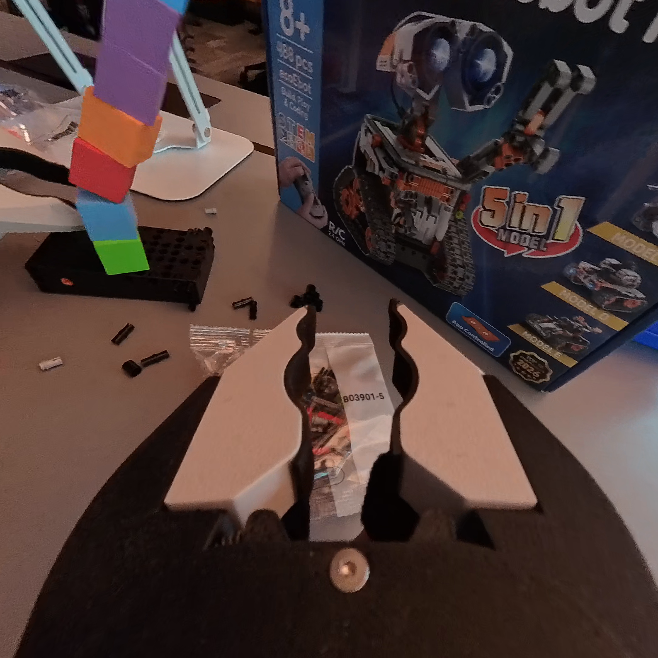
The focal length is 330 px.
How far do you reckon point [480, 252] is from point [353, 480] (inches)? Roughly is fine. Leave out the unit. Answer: 7
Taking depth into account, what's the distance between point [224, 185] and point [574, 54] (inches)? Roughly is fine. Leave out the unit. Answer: 13
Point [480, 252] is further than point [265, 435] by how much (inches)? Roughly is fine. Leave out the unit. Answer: 6
